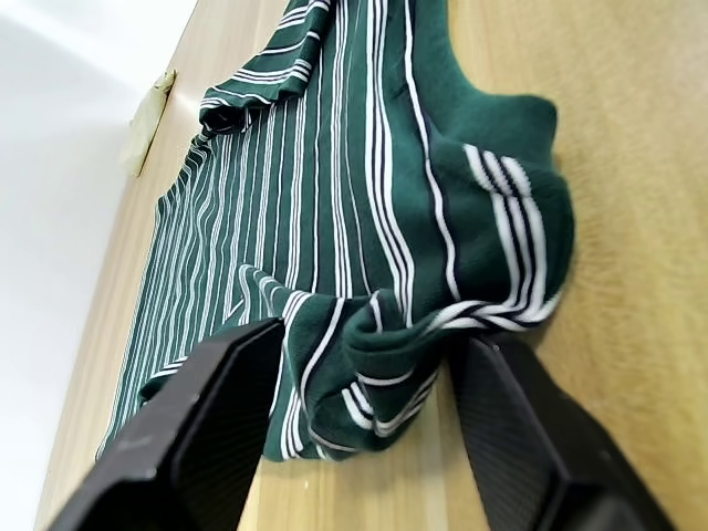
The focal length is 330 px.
What's the depth to the point at (373, 113), in cm? -> 14.0 cm
Depth comparison between the point at (135, 243) and the point at (416, 489): which is farther? -> The point at (135, 243)
Which one is less deep in the scene, the point at (316, 56) or the point at (550, 183)? -> The point at (550, 183)
